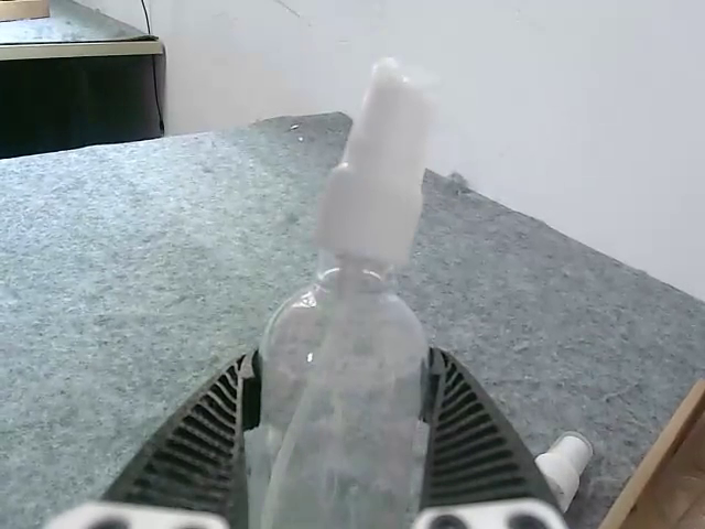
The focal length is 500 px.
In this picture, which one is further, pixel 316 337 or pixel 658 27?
pixel 658 27

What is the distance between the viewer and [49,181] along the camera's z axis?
16.51 inches

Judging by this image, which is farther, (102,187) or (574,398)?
(102,187)

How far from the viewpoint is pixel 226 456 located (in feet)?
0.312

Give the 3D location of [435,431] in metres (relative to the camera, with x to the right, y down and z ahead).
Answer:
(0.015, 0.034, 0.101)

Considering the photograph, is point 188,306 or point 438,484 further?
point 188,306

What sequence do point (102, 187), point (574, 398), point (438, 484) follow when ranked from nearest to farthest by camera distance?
point (438, 484) < point (574, 398) < point (102, 187)

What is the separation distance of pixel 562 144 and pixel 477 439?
1.297ft

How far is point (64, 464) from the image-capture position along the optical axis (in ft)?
0.732

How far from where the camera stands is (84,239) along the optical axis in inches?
14.06

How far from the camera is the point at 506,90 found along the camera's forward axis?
0.458 metres

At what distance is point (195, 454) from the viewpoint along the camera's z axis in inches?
3.69

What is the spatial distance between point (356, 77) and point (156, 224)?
0.326 metres

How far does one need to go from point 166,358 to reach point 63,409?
0.053m

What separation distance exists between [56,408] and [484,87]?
0.424 meters

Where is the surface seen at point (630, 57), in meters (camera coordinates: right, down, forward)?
(0.203, -0.157, 0.376)

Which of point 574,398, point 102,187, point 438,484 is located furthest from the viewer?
point 102,187

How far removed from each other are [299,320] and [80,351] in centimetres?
21.6

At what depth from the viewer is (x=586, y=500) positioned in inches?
9.37

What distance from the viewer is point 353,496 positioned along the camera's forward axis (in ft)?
0.399

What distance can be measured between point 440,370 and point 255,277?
24.1 cm

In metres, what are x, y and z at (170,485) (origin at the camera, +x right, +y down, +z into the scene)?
(-0.033, 0.038, 0.086)

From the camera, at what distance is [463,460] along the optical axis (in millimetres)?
93
